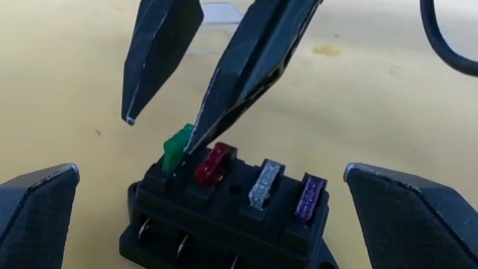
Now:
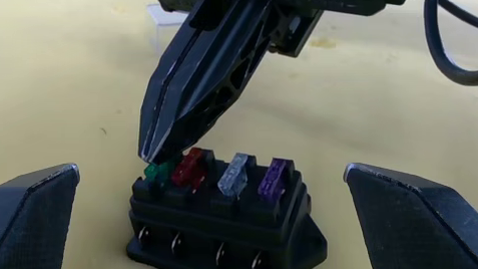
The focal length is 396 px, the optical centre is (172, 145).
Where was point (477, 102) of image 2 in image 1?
out of view
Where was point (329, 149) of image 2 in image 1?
[333, 159]
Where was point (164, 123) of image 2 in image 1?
moved
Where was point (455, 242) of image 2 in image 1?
on the gripper
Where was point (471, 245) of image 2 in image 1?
on the gripper
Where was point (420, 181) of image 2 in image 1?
on the gripper
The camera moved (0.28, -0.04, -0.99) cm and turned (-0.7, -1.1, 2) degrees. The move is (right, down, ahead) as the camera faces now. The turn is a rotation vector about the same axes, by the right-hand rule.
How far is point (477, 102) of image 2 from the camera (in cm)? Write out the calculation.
Match in image 1: out of view, so can't triangulate
Depth by eye ≈ 24.2 cm
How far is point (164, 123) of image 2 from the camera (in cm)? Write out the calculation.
Match in image 1: it moved, so can't triangulate
Depth by eye ≈ 14.9 cm
